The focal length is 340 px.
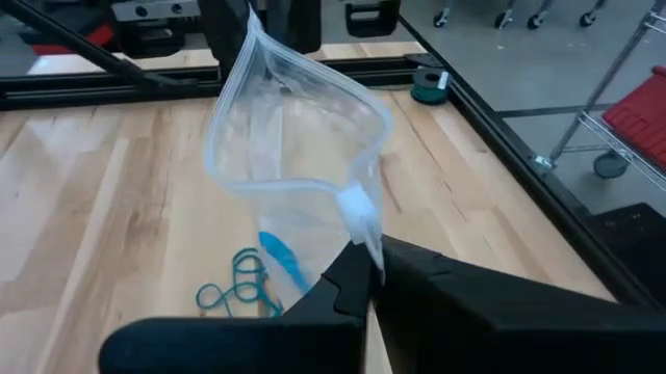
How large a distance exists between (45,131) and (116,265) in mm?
286

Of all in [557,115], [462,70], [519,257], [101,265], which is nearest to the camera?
[101,265]

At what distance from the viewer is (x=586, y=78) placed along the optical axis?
2269 millimetres

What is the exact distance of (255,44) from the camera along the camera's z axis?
155mm

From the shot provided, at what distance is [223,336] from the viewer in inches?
1.34

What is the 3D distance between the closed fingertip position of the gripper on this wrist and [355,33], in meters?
0.18

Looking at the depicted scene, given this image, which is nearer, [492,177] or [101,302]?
[101,302]

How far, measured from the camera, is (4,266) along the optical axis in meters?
0.33

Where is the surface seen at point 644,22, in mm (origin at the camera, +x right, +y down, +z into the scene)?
(910, -489, 982)

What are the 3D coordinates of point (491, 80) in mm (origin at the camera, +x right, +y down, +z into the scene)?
(1020, -705, 2174)

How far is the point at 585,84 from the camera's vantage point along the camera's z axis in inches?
86.95

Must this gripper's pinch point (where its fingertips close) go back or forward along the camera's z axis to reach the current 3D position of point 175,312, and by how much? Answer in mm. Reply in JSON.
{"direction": "forward", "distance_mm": 199}

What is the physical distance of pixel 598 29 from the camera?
2862 mm

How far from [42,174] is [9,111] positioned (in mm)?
178

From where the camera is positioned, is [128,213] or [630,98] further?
[630,98]

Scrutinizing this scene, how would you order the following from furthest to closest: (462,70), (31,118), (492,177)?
(462,70) → (31,118) → (492,177)

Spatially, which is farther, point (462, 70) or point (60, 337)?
point (462, 70)

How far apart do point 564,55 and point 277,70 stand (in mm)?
3074

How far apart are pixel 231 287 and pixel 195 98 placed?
0.36m

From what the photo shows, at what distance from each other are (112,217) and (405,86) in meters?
0.50

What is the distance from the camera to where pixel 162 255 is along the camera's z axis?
34.9cm

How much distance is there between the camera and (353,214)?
0.10 metres

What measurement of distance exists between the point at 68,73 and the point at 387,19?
0.58 meters

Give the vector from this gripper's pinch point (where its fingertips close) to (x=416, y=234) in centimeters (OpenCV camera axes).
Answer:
(8.4, 3.4, 27.7)

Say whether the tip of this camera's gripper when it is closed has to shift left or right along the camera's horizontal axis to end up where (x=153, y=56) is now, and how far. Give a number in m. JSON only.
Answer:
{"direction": "left", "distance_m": 0.130}

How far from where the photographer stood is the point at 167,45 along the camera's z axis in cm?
21.6

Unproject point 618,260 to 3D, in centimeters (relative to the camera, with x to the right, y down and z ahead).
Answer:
(30.5, 7.7, 35.8)
